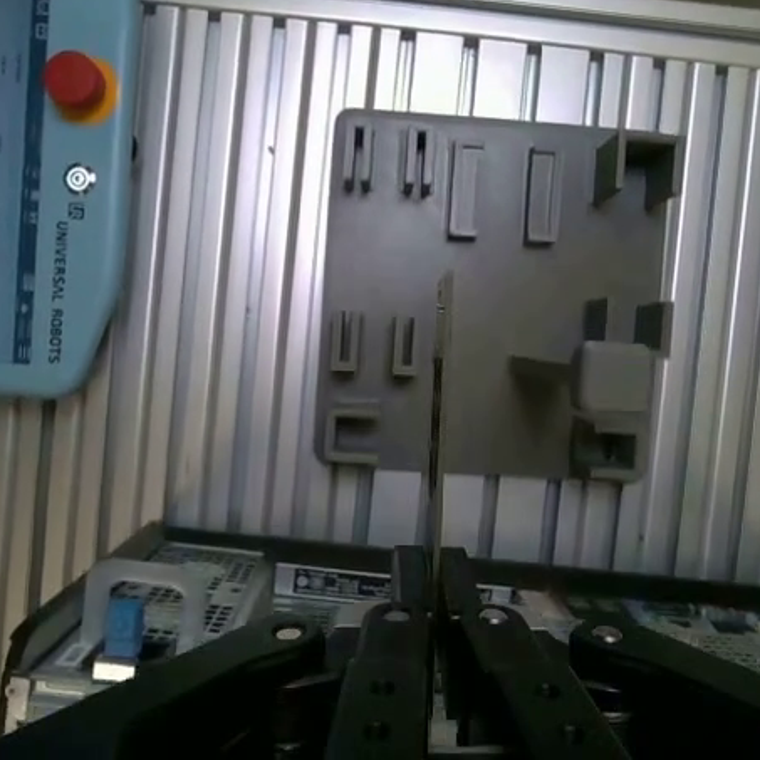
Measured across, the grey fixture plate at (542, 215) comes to 7.9 in.
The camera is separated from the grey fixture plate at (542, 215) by 15.6 in.
